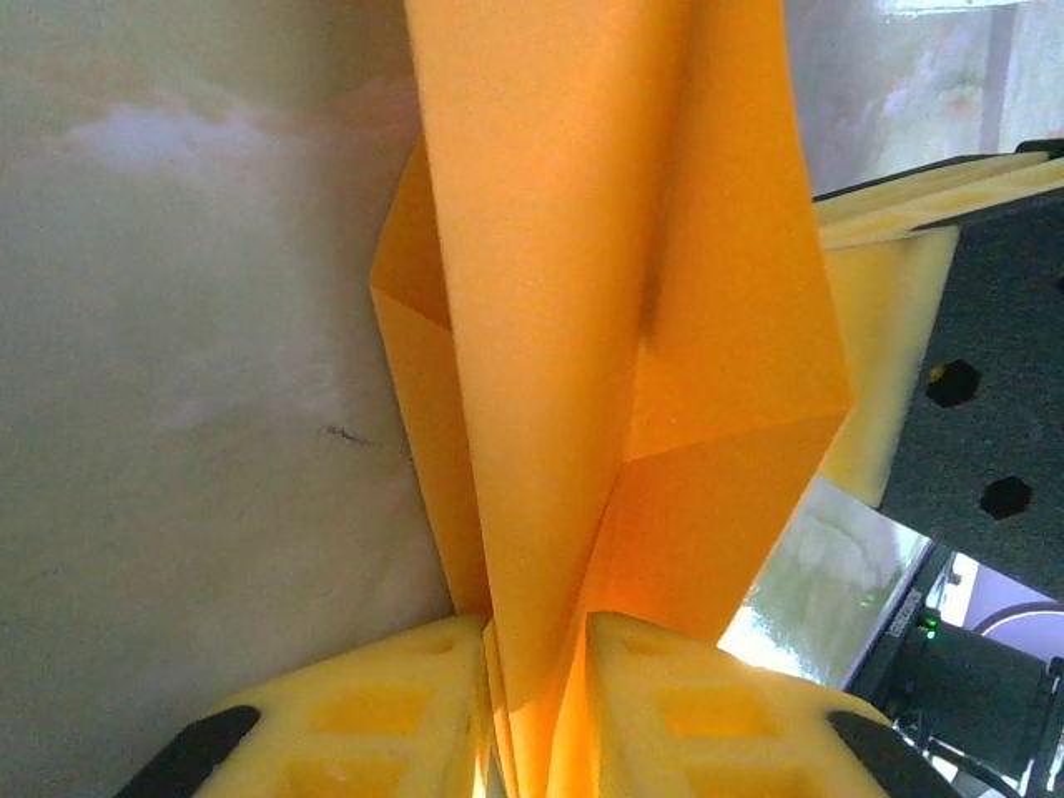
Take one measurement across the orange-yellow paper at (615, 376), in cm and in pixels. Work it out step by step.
True size ~ 5.1 cm
Opposite edges: (405, 414), (837, 338)
Size in the image = sqrt((837 - 405)**2 + (414 - 338)**2) = 439 px
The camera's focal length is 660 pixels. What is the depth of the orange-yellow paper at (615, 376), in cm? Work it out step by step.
Distance from the camera = focal length * true size / size in the image = 660 * 5.1 / 439 = 7.7 cm
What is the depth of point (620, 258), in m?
0.079
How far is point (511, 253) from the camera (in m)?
0.065
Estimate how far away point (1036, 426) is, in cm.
7.9
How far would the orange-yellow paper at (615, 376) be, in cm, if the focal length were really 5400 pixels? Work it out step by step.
Distance from the camera = focal length * true size / size in the image = 5400 * 5.1 / 439 = 62.7 cm
